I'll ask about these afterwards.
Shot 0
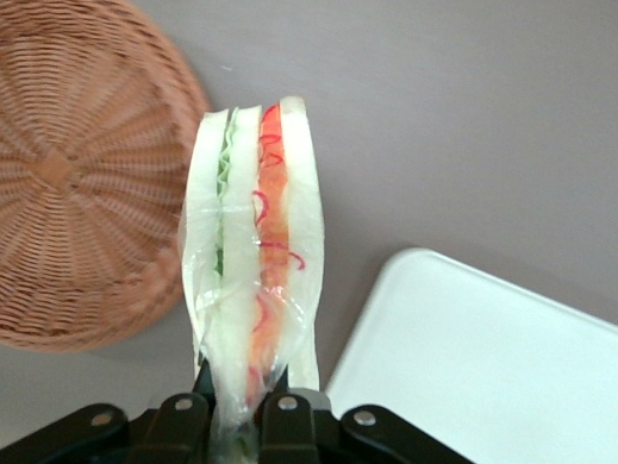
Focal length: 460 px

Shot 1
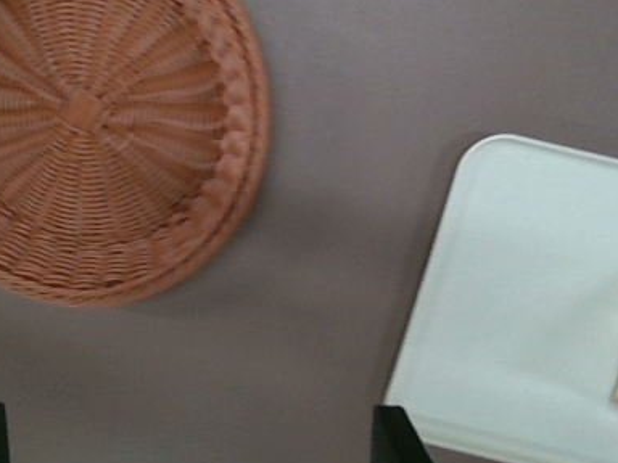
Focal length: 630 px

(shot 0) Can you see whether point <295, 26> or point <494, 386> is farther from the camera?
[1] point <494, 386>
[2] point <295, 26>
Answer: 1
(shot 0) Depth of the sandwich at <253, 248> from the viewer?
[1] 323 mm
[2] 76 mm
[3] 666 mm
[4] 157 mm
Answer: 4
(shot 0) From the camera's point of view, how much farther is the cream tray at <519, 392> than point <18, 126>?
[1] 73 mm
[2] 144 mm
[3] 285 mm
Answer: 1
